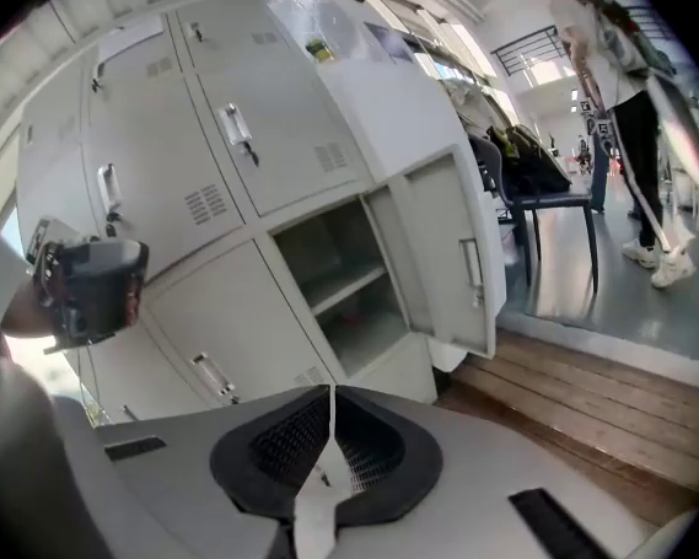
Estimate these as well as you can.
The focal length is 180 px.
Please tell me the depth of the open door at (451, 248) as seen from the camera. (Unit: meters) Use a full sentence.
The camera is separated from the open door at (451, 248) by 0.341 m.
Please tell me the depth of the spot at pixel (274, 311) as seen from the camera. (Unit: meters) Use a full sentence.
The camera is separated from the spot at pixel (274, 311) by 0.377 m.
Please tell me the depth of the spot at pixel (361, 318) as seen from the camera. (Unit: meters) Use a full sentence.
The camera is separated from the spot at pixel (361, 318) by 0.760 m.
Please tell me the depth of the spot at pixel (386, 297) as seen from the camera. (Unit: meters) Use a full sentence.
The camera is separated from the spot at pixel (386, 297) by 0.685 m.
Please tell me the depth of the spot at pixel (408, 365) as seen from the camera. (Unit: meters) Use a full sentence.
The camera is separated from the spot at pixel (408, 365) by 0.579 m.
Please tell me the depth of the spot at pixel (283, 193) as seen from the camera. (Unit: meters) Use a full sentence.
The camera is separated from the spot at pixel (283, 193) by 0.366 m.
